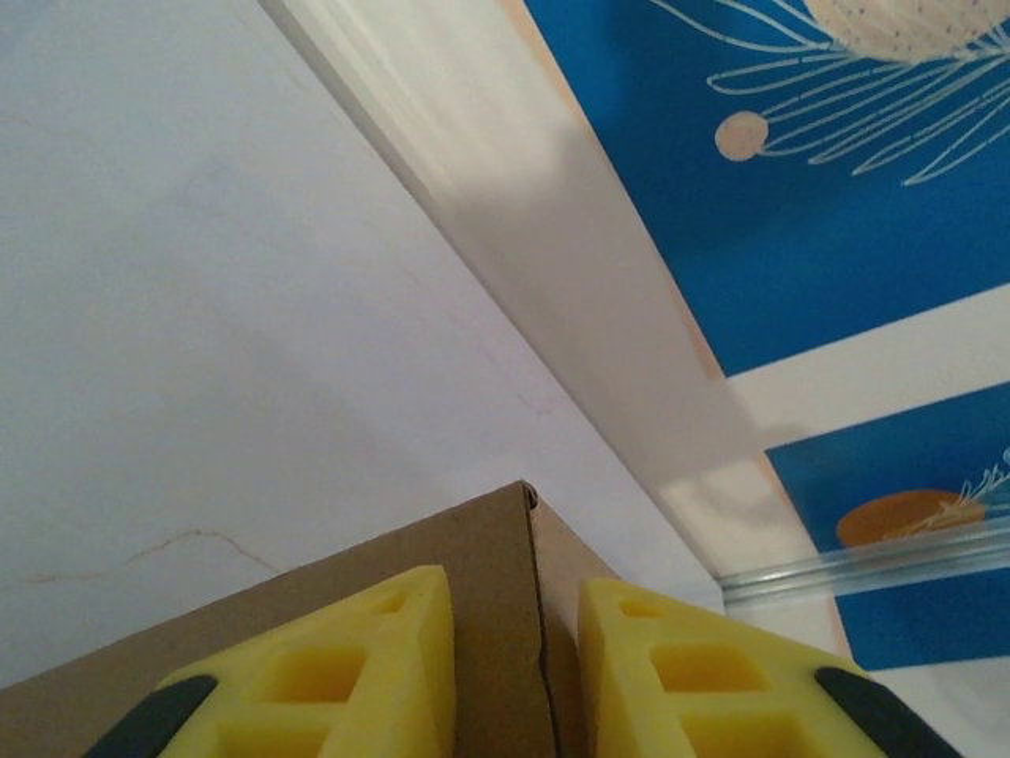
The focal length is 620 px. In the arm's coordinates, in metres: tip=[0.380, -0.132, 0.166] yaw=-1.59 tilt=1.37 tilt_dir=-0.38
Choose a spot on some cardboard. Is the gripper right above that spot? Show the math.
Cardboard: at (516, 564)
Where the gripper would land: (516, 609)
Error right in the picture ≈ 0.000 m
Error up in the picture ≈ 0.007 m
Picture right, in the arm's axes = (cos(yaw), sin(yaw)) = (cos(-1.59), sin(-1.59)) = (-0.019, -1.000)
Picture up, in the arm's axes = (-sin(yaw), cos(yaw)) = (1.000, -0.019)
Move = error right * picture right + error up * picture up = 0.000 * (-0.019, -1.000) + 0.007 * (1.000, -0.019) = (0.007, 0.000) m
Target = tip + move = (0.380, -0.132) + (0.007, 0.000) = (0.387, -0.132) m
Length of the move = sqrt(0.007^2 + 0.000^2) = 0.007 m
Lined up (within 0.02 m)? 0.007 < 0.02, so yes
